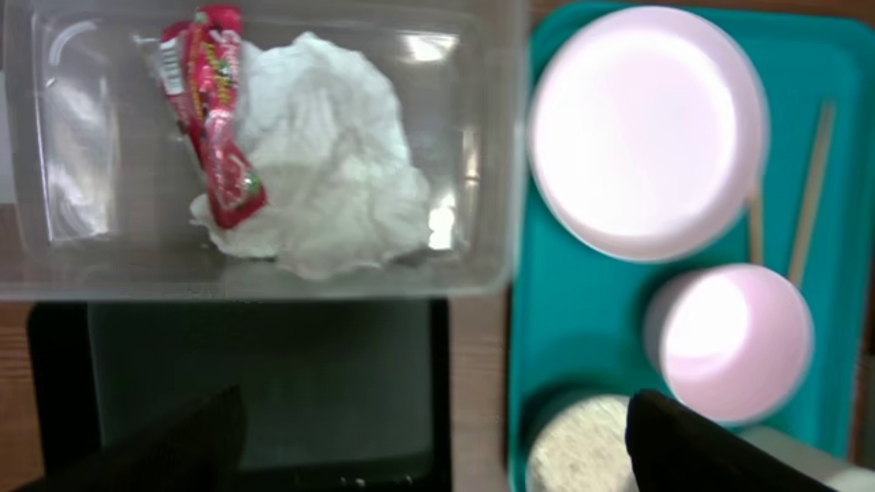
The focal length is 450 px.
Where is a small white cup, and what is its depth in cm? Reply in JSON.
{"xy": [728, 321], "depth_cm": 36.6}
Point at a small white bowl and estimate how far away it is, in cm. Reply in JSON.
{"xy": [648, 118], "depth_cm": 34.3}
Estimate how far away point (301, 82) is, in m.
0.292
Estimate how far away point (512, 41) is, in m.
0.231
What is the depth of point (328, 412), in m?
0.345
